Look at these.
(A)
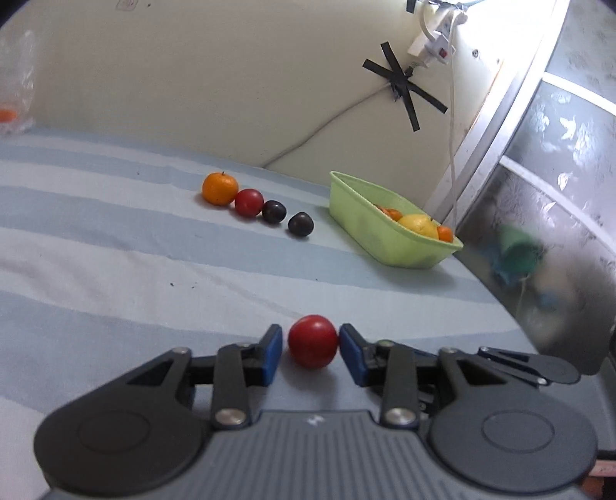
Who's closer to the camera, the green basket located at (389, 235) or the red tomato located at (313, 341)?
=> the red tomato
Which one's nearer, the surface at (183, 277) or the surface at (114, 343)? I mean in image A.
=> the surface at (114, 343)
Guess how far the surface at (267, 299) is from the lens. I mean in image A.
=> 19.5cm
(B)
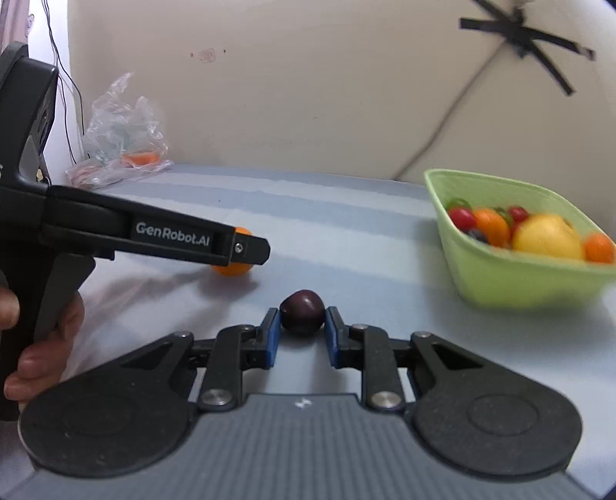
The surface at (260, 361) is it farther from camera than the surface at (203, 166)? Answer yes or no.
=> no
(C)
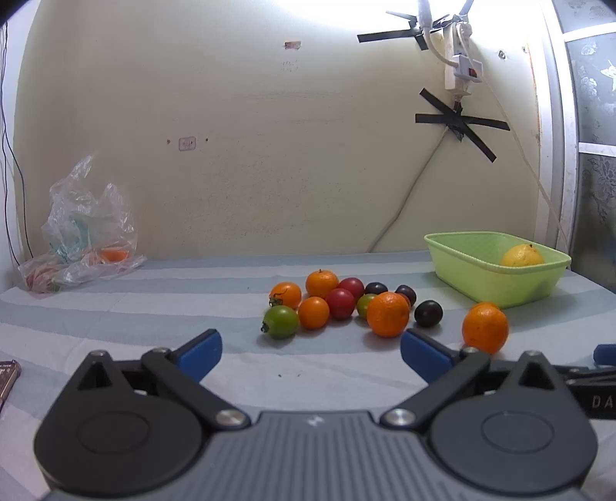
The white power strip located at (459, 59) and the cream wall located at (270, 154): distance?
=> 38.2cm
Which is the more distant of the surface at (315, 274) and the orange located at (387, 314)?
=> the surface at (315, 274)
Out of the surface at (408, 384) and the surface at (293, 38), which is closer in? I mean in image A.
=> the surface at (408, 384)
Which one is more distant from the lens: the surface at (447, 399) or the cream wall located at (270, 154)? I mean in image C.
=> the cream wall located at (270, 154)
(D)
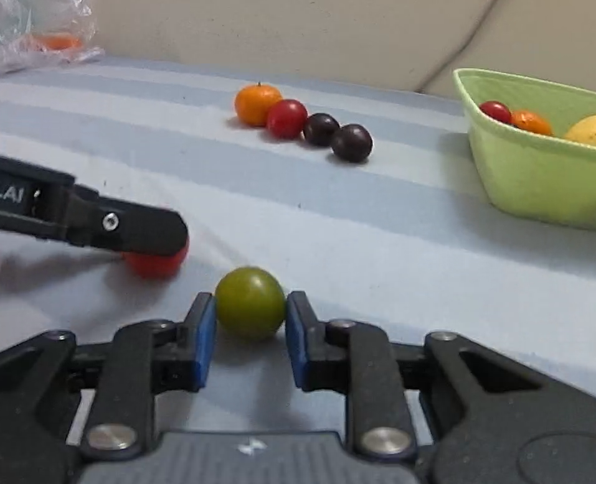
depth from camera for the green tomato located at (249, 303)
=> 14.0cm
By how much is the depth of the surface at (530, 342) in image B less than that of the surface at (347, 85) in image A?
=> 29.6cm
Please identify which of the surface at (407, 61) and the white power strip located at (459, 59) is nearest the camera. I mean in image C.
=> the white power strip located at (459, 59)
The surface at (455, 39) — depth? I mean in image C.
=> 35.3cm
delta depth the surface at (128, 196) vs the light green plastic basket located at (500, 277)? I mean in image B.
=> 25.8cm
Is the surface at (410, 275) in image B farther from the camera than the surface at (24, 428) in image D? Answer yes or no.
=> yes
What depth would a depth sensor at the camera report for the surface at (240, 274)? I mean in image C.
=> 41.3cm
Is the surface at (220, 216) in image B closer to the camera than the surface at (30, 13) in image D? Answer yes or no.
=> yes
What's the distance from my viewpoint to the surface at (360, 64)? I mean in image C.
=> 41.5cm
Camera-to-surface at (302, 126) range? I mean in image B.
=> 43.3cm
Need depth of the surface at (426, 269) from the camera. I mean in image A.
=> 38.2cm
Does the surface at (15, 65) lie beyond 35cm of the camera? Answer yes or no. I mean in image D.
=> yes
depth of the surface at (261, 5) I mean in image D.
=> 50.3cm
